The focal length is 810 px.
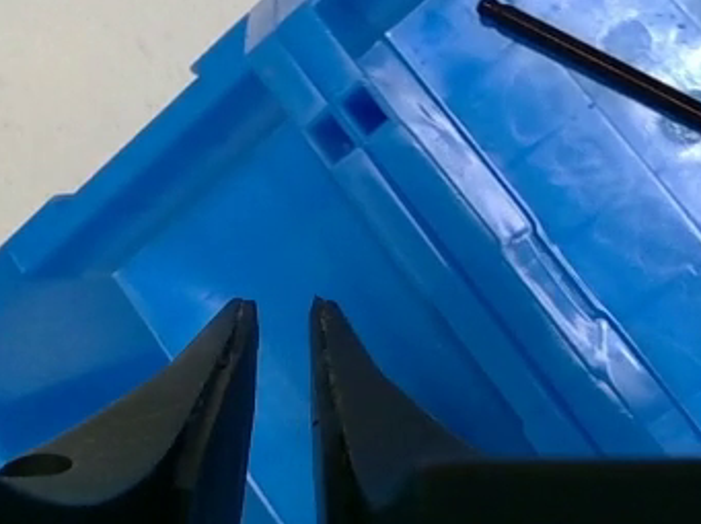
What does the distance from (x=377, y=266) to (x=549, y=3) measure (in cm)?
11.4

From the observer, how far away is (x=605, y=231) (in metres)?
0.285

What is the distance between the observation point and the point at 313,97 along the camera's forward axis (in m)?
0.200

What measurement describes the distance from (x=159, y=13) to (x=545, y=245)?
0.184 m

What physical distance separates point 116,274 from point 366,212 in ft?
0.582

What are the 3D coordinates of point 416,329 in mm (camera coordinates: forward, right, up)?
(308, 24, -25)

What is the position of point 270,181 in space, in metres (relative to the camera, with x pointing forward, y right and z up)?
(0.320, -0.032, 0.032)

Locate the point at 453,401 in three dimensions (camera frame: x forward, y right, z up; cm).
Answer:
(30.5, 3.8, -5.2)

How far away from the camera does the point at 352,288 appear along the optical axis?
12.35 inches

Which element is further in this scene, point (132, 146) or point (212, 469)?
point (132, 146)

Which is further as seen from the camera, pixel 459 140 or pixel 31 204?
pixel 31 204

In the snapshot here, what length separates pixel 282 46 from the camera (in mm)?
201

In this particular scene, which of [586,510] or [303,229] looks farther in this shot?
[303,229]

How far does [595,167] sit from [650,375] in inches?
2.93

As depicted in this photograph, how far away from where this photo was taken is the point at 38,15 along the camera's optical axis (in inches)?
13.68

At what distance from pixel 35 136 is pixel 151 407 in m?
0.293

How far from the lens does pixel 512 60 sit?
0.951 ft

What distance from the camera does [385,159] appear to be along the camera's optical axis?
196mm

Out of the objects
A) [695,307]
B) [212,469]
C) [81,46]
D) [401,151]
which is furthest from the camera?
[81,46]

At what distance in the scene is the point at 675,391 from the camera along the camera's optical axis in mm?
282

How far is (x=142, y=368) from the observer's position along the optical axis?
0.318 metres

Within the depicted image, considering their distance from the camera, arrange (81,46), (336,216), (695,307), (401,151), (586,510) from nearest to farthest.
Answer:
(586,510), (401,151), (695,307), (336,216), (81,46)

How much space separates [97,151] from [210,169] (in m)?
0.064
